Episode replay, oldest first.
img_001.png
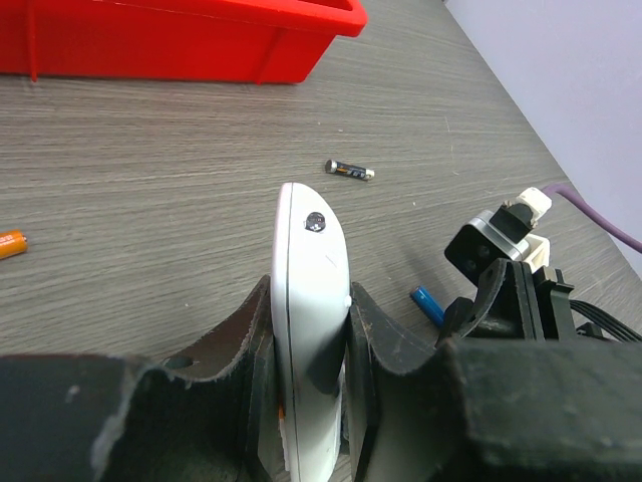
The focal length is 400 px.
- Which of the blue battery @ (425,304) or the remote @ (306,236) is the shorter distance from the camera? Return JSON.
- {"estimate": "remote"}
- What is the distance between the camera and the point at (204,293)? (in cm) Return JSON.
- {"estimate_cm": 20.9}
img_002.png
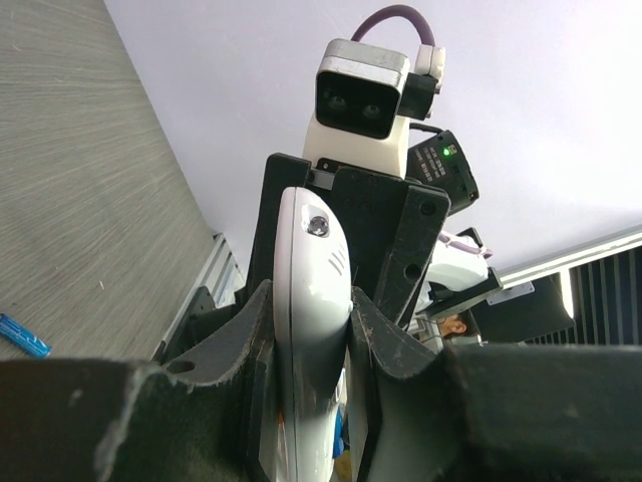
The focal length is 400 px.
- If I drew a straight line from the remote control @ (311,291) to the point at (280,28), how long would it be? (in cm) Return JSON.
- {"estimate_cm": 67.5}
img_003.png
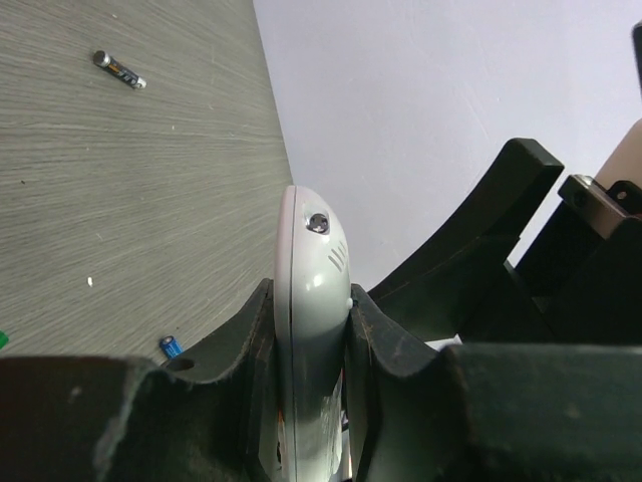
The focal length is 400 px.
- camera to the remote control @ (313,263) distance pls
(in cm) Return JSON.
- {"estimate_cm": 9.6}
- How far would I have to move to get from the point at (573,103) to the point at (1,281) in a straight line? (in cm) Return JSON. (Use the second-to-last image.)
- {"estimate_cm": 87.9}
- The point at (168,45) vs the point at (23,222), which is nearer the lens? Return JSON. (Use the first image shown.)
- {"estimate": "point at (23,222)"}
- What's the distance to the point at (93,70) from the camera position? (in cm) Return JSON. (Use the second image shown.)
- {"estimate_cm": 49.2}
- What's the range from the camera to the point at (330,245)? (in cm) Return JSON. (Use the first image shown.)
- {"estimate_cm": 9.7}
